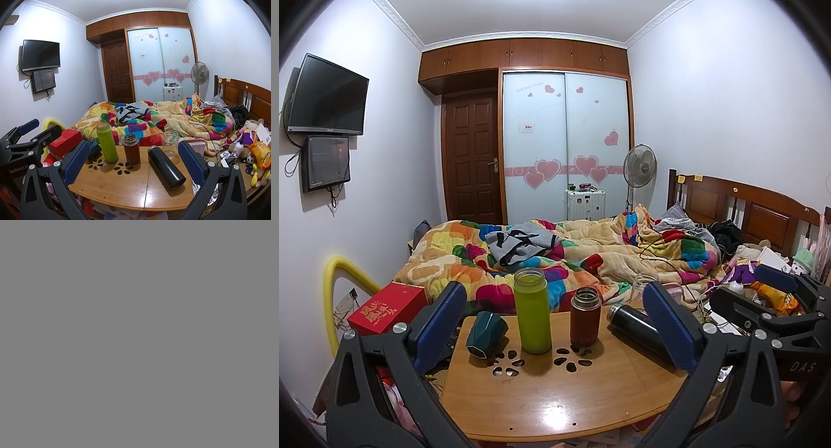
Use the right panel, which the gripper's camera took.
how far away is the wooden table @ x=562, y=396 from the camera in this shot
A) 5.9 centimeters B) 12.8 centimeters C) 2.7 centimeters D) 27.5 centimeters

D)

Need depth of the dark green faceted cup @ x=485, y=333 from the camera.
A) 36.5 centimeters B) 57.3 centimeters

A)

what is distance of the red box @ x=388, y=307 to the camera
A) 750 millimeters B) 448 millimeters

B)

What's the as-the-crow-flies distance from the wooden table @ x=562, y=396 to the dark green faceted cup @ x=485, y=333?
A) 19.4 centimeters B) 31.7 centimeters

A)

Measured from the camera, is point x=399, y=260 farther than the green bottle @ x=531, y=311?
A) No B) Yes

B)

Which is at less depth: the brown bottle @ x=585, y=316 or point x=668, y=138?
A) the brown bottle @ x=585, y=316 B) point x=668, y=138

A)

